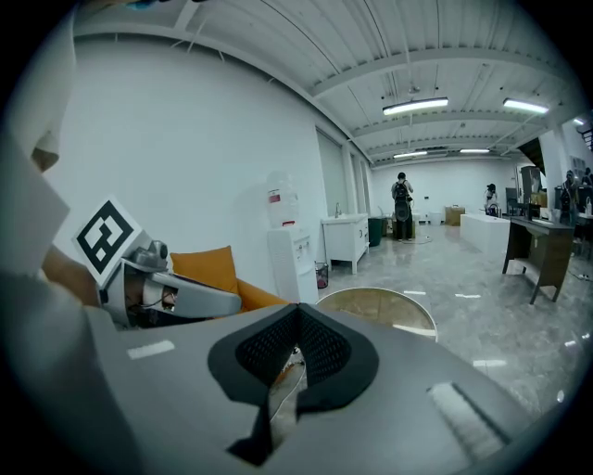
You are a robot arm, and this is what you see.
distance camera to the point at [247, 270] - 110 centimetres
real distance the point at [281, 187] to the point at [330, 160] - 224 centimetres
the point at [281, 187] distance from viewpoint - 108 centimetres
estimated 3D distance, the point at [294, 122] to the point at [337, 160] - 187 centimetres
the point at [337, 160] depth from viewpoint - 311 centimetres
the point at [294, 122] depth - 158 centimetres
